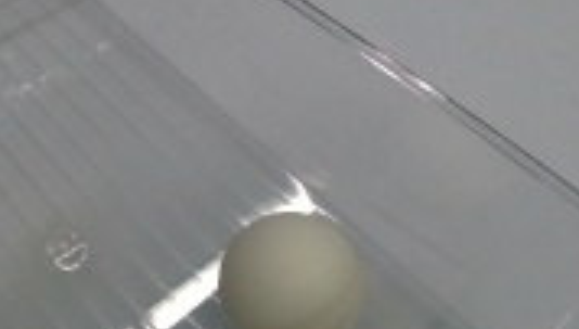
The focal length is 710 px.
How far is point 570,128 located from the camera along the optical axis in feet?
0.925

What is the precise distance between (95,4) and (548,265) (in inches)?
8.31

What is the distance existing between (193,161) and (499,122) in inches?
4.68

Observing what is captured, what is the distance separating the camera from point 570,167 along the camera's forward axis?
0.891 ft

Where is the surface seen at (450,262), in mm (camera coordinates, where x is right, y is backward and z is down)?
(53, -247, 32)

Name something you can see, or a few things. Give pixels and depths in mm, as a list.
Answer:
- ball (294,285): 198 mm

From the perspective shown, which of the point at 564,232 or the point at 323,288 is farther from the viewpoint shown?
the point at 564,232

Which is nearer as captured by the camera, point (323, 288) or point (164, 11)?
point (323, 288)

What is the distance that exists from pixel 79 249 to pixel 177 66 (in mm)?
90

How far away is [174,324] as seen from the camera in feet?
0.744

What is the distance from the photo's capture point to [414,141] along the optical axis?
274mm

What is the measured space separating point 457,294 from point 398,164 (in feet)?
0.171

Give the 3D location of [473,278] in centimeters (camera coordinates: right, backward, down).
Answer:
(5.9, -24.4, 3.7)

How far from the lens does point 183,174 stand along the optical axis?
0.259 metres

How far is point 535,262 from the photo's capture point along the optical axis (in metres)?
0.248

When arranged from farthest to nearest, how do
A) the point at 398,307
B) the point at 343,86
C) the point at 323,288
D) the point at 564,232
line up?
the point at 343,86 > the point at 564,232 > the point at 398,307 > the point at 323,288

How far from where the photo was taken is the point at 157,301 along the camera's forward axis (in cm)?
23.1

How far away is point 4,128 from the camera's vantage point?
0.266 m
